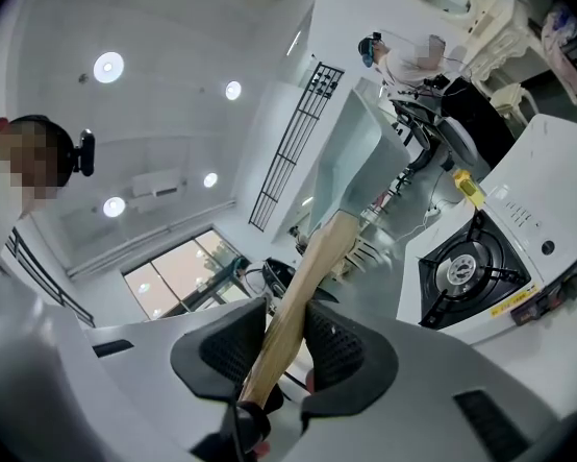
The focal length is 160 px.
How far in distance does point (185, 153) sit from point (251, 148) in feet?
7.040

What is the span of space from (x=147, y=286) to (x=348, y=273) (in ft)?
16.661

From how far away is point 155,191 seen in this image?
9.878 feet

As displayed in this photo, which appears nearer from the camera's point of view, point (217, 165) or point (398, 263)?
point (398, 263)

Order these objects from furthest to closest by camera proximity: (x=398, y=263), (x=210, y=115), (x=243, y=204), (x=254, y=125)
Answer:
(x=243, y=204)
(x=254, y=125)
(x=210, y=115)
(x=398, y=263)

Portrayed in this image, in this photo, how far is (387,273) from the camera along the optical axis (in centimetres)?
198.8

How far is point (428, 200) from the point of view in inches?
74.00

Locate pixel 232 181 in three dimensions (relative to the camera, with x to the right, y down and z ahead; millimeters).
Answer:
(-2196, -1926, 5798)

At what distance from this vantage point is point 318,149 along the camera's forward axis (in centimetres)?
400.4

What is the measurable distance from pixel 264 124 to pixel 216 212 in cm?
350.7

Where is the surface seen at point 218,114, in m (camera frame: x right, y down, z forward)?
(-2.019, -3.359, 3.620)

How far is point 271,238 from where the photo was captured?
5.877m

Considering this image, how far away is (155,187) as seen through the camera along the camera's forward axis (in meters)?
3.082

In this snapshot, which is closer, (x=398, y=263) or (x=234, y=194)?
(x=398, y=263)

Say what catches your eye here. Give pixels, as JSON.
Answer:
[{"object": "stove", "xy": [472, 267]}, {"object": "pan", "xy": [361, 167]}]

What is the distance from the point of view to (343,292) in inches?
113.61

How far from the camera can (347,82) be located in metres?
2.932

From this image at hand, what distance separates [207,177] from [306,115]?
3.507m
